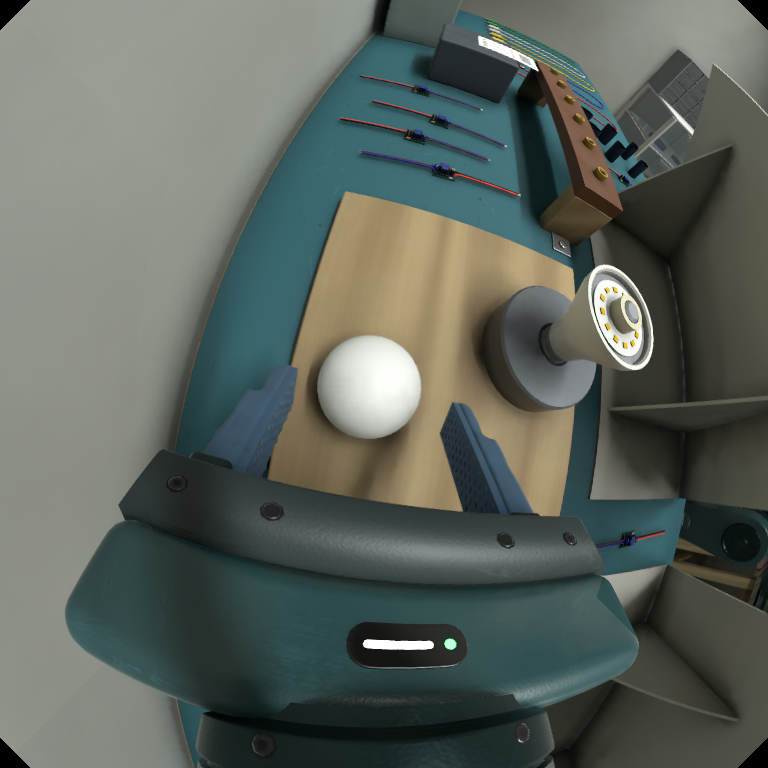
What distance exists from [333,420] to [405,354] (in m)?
0.05

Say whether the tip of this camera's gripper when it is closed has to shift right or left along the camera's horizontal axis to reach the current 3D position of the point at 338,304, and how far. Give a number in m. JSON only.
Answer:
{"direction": "left", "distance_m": 0.025}

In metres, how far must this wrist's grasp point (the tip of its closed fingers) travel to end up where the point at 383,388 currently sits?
0.009

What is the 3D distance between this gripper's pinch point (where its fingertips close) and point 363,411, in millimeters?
8

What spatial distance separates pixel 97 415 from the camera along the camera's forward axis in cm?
10.4

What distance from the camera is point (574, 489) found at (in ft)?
0.74

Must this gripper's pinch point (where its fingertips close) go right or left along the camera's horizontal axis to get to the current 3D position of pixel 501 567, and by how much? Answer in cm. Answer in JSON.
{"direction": "right", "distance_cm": 3.0}

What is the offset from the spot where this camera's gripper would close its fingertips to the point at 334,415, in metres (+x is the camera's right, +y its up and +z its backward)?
(-0.020, -0.008, -0.012)

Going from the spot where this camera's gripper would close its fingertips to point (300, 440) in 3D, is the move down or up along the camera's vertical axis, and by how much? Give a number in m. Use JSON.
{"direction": "down", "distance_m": 0.026}

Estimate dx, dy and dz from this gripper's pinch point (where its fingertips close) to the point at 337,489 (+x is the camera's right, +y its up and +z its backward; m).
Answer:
(-0.023, -0.056, -0.033)

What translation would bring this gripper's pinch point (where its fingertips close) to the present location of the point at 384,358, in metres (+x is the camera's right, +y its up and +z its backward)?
(0.006, 0.022, -0.007)

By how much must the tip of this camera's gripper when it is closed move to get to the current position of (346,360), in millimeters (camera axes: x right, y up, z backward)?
(-14, 21, -7)

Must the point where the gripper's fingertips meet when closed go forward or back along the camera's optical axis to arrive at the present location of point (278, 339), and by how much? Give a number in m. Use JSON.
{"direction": "forward", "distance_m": 0.053}

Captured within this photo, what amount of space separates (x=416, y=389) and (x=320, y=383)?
5.2cm

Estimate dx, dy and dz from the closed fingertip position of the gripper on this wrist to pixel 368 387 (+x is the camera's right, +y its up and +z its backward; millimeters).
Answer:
(-2, 7, -2)

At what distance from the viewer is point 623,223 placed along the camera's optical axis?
28.7 cm

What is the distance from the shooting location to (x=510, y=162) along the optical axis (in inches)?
10.92

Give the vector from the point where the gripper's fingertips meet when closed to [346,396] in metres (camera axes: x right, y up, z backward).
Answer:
(-0.013, 0.003, -0.004)

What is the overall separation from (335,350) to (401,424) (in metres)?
0.05

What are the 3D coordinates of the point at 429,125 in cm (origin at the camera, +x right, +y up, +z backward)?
(5.1, 29.0, -26.7)
